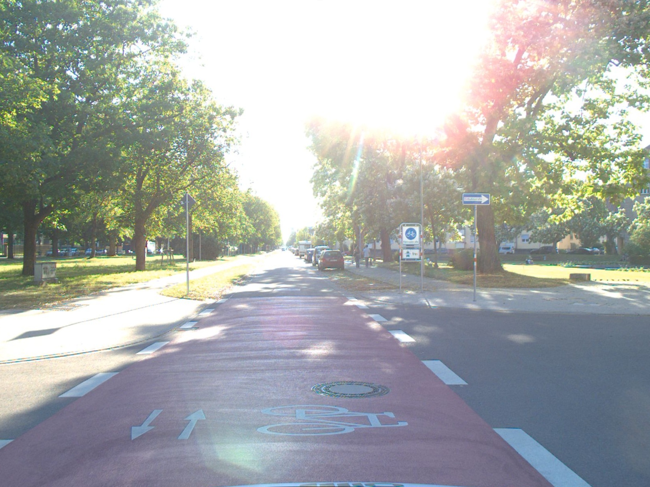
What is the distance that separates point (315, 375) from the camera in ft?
25.3

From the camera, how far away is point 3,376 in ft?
26.7

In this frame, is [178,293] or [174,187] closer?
[178,293]

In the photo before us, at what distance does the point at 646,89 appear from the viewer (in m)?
28.0

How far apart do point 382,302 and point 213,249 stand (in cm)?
5716

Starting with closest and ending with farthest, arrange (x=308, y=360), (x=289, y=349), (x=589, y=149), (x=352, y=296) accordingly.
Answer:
(x=308, y=360) → (x=289, y=349) → (x=352, y=296) → (x=589, y=149)

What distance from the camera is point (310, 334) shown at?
1163 cm

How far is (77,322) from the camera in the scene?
13608mm

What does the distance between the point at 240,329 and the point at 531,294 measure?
10.6 meters

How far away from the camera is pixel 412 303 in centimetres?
1820

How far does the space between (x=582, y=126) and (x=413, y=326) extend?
1897cm

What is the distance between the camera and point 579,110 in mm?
26471

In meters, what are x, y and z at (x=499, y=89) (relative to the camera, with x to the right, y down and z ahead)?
(6.10, -5.14, 22.93)

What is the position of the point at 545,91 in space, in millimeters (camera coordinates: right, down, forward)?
(9154, -6035, 27334)

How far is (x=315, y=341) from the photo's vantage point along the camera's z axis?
10.5m

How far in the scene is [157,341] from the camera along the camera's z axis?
37.7ft

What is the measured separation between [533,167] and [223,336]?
17.5 metres

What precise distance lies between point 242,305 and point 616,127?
18685mm

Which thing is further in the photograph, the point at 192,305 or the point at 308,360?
the point at 192,305

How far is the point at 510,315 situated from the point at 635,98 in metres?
18.4

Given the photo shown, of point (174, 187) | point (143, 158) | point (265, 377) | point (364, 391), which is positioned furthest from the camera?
point (174, 187)

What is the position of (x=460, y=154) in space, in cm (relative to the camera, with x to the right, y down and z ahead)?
(536, -335, 2599)

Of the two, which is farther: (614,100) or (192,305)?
(614,100)
